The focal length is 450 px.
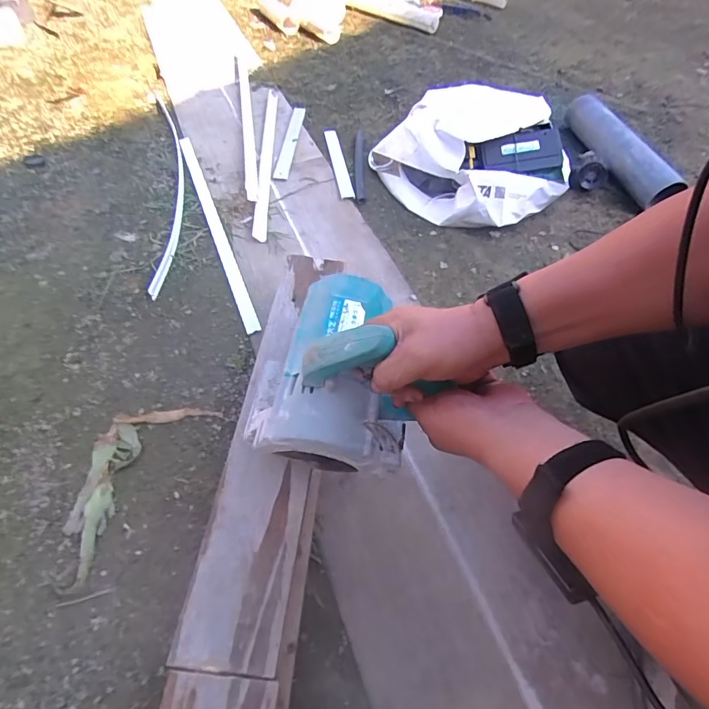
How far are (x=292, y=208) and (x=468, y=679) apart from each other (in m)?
0.805

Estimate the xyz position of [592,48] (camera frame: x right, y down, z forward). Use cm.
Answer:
(79.5, -102.2, 146.1)

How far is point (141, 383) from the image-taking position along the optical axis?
643 millimetres

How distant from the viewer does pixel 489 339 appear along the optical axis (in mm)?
353

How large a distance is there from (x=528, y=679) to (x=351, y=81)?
137.6 cm

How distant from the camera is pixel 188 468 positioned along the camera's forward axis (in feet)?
1.887

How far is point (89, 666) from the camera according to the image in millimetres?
448

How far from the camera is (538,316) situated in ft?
1.125

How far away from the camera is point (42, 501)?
1.762 ft

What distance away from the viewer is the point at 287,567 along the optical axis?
41.9 centimetres

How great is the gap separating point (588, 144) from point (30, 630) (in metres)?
1.359

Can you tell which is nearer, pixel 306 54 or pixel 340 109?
pixel 340 109

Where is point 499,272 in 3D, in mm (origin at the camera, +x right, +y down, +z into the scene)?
(272, -156, 838)

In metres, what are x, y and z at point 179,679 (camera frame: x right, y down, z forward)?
(-0.139, 0.257, 0.363)

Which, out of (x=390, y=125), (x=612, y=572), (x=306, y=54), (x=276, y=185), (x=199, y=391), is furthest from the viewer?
(x=306, y=54)

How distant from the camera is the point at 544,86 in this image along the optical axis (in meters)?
1.346

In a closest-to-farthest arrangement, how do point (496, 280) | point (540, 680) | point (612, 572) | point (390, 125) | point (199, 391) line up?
point (612, 572), point (540, 680), point (199, 391), point (496, 280), point (390, 125)

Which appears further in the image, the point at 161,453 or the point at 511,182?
the point at 511,182

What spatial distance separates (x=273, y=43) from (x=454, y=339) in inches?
56.39

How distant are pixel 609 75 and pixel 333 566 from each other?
1645mm

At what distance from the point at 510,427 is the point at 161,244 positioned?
725mm

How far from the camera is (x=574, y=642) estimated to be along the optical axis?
48.8 cm

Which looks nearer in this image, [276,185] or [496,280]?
[496,280]
